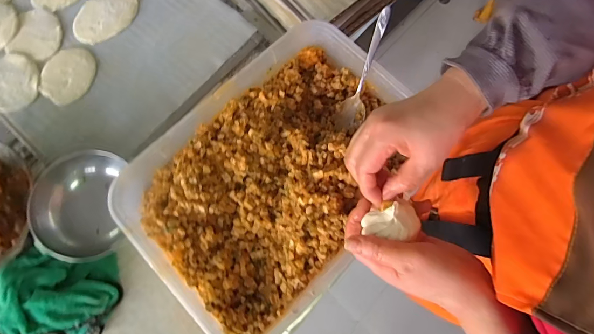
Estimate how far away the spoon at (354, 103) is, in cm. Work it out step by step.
Edge pixels: (390, 8), (339, 130)
True size across the line of sight ≈ 18.4 cm
Size in pixels = √((390 − 339)² + (130 − 8)²) = 132 px
Focal length ≈ 360 px
Distance from the camera = focal length × true size / size in pixels = 360 × 18.4 / 132 = 50.2 cm
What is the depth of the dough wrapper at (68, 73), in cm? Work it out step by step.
Edge pixels: (67, 47), (67, 105)
True size across the line of sight ≈ 9.8 cm
Size in pixels = 105 − 47 = 58 px
Distance from the camera = focal length × true size / size in pixels = 360 × 9.8 / 58 = 60.8 cm
